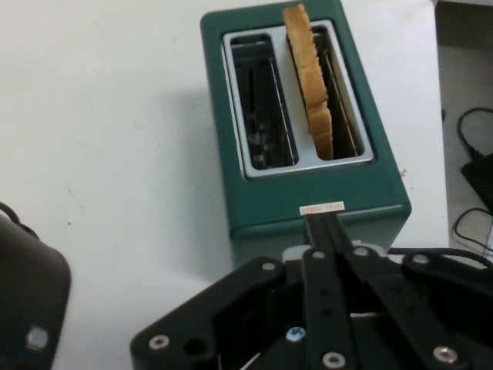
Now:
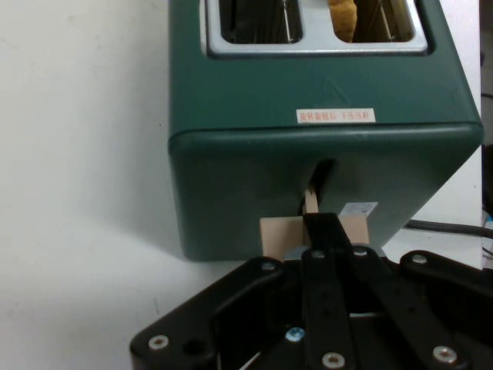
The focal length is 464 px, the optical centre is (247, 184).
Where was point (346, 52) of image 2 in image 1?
[325, 166]
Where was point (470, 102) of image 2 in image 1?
[401, 190]
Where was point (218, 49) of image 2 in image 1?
[251, 175]
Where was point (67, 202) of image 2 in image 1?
[152, 260]
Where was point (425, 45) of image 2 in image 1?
[372, 156]
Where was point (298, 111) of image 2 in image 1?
[300, 208]
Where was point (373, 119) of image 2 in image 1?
[343, 208]
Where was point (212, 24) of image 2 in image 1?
[245, 159]
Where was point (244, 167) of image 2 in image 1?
[273, 241]
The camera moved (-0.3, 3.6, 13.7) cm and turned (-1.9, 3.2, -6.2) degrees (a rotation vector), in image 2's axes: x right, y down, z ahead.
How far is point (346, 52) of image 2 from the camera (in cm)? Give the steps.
Same point in image 1: (325, 166)
Lens distortion: small
Corrected for the turn = (325, 166) rotated by (1.9, -3.2, 6.2) degrees = (301, 158)
Disparity in y = 158 - 52 = 106 px
Pixels from centre = 158 - 184 = -26 px
Depth = (focal length * move down - pixels from centre * move ahead) / disparity = (464 * 3.6 - (-26) * 13.7) / 106 = (1670.4 - (-356.2)) / 106 = 2026.6 / 106 = 19.1 cm
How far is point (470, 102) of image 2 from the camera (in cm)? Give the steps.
Same point in image 1: (401, 190)
Lens distortion: small
Corrected for the turn = (401, 190) rotated by (1.9, -3.2, 6.2) degrees = (372, 190)
Disparity in x = 372 - 470 = -98 px
Pixels from centre = 372 - 247 = 125 px
Depth = (focal length * move right - pixels from centre * move ahead) / disparity = (464 * (-0.3) - 125 * 13.7) / (-98) = (-139.2 - 1712.5) / (-98) = -1851.7 / (-98) = 18.9 cm
